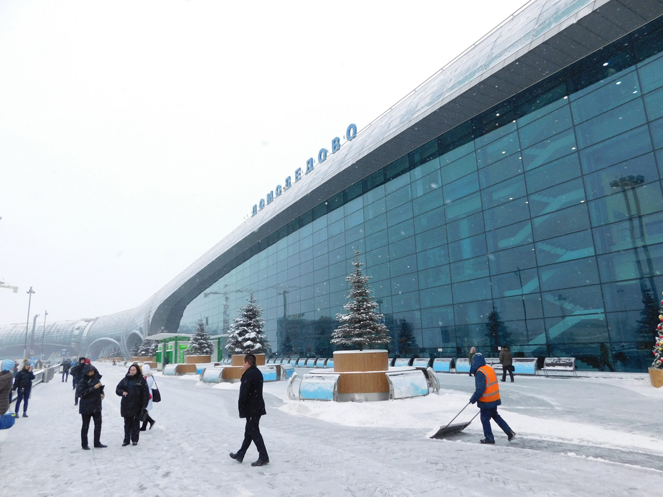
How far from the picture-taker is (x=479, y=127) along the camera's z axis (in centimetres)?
2459

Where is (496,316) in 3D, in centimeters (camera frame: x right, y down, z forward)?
(859, 357, 2233)

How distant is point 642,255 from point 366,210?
18816 millimetres

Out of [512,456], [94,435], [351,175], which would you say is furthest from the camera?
[351,175]

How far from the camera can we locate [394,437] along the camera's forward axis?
7840mm

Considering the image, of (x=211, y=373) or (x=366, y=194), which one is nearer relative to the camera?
(x=211, y=373)

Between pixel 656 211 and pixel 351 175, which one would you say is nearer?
pixel 656 211

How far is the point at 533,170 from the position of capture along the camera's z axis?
2133cm

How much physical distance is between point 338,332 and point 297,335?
73.3 feet

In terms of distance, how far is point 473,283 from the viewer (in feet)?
77.6

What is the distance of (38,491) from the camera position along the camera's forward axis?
505 centimetres

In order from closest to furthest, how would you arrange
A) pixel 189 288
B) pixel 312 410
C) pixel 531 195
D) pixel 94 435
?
1. pixel 94 435
2. pixel 312 410
3. pixel 531 195
4. pixel 189 288

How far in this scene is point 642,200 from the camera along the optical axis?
17.1 metres

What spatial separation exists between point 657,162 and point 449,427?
51.2 feet

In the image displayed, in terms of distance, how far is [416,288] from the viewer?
89.6 ft

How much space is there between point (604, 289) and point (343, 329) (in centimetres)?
1115

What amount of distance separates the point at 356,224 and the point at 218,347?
775 inches

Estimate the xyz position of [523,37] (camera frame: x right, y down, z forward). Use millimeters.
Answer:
(9070, -9970, 20250)

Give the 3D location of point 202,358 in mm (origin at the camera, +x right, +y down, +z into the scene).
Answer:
(-10956, 9290, 36312)

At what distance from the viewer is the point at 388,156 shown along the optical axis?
2972 centimetres

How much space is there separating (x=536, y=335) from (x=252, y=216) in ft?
121

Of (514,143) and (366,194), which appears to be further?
(366,194)

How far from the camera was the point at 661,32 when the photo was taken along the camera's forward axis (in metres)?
17.2
